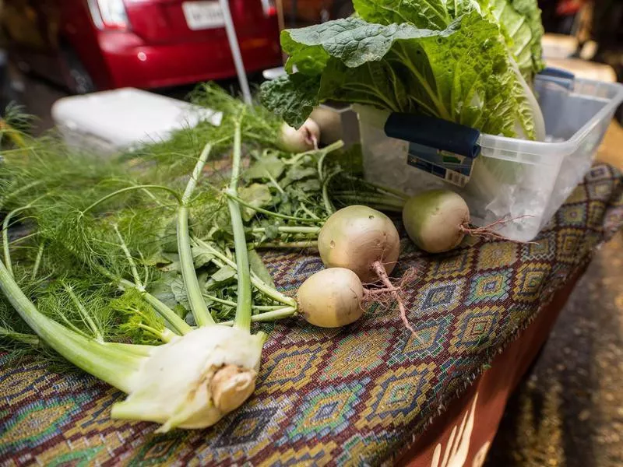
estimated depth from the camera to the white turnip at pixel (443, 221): 22.3 inches.
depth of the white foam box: 39.0 inches.
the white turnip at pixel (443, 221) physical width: 2.5 inches.
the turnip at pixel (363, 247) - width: 2.9 inches.
